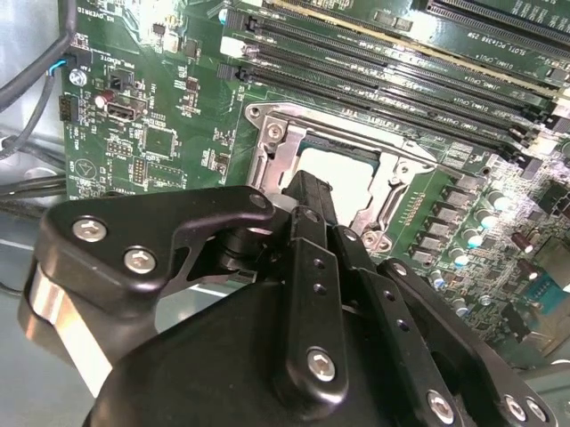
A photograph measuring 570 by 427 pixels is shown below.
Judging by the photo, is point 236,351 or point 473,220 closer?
point 236,351

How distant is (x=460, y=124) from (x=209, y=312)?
0.528 ft

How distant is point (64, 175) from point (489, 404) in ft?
0.788

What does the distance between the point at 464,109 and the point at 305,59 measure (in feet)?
0.265

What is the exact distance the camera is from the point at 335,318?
0.076m

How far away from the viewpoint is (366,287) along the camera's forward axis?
0.095m

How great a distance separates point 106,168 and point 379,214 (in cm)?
15.8

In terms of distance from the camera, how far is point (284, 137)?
0.591ft

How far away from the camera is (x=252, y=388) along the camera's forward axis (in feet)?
0.199

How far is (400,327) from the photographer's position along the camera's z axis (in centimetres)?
8.2

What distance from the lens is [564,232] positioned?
0.678 ft

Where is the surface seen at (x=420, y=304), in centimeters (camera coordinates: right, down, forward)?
(4.1, 2.8, 10.5)

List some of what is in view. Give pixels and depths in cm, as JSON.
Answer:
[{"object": "socket", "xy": [268, 151], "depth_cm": 18.8}]

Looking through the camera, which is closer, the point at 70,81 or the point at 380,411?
the point at 380,411

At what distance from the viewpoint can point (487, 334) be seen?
25.4 cm

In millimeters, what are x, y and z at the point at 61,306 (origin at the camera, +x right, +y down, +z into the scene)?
(-44, 19, 69)

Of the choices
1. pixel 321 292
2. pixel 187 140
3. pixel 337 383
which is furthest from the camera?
pixel 187 140

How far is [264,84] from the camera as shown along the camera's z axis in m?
0.169
